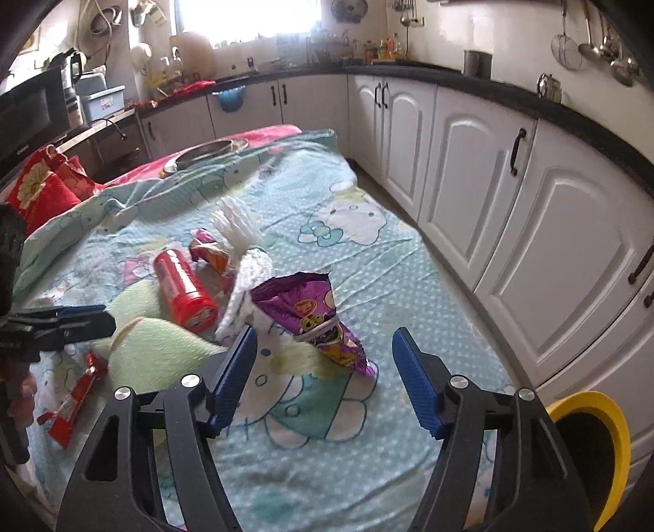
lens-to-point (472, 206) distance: 26 inches.
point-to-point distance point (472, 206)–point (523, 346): 18 inches.
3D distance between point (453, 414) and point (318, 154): 16 inches.
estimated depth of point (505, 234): 22 inches.
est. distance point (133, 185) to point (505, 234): 34 inches.
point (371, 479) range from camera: 4 inches.
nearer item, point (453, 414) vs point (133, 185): Point (453, 414).
